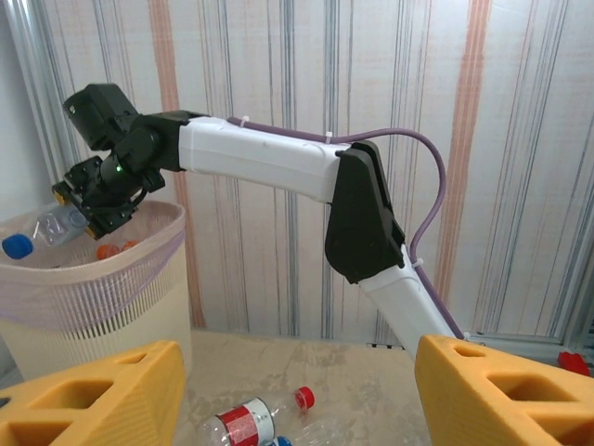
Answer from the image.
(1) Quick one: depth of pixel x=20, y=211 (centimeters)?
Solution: Approximately 73.0 cm
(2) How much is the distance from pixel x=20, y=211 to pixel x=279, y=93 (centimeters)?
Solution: Approximately 57.8 cm
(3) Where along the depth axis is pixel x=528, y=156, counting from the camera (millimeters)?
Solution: Approximately 609 mm
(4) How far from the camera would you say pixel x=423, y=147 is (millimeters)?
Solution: Approximately 633 mm
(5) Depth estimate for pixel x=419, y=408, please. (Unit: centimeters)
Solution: Approximately 57.0 cm
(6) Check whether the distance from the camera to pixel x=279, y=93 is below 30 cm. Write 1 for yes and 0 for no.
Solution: 0
